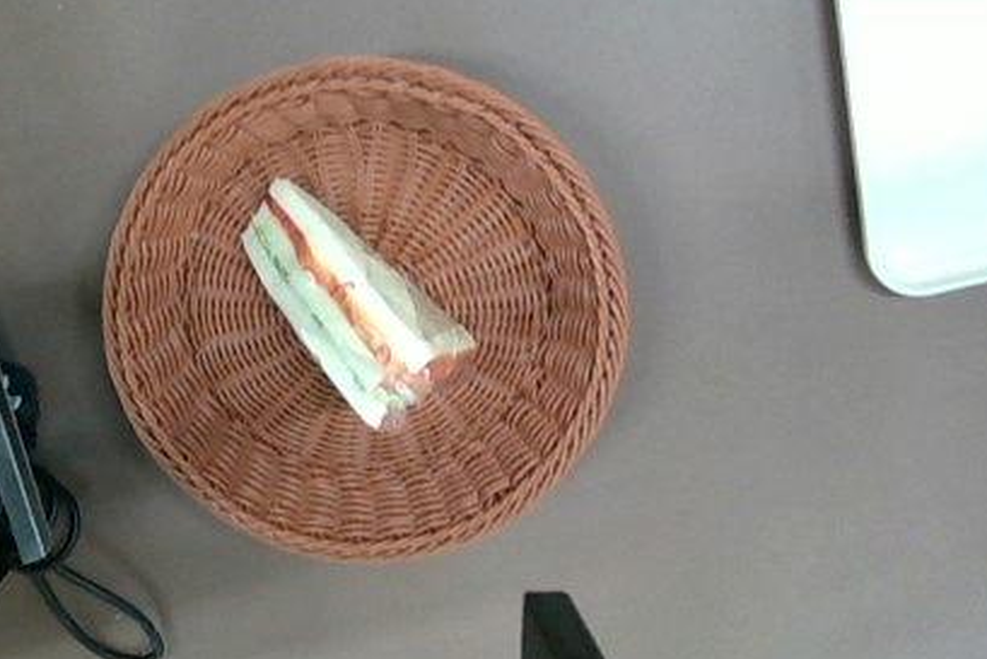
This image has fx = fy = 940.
The width of the round brown wicker basket is 29.4 cm.
From the lens, the sandwich is about 48.3 cm away.
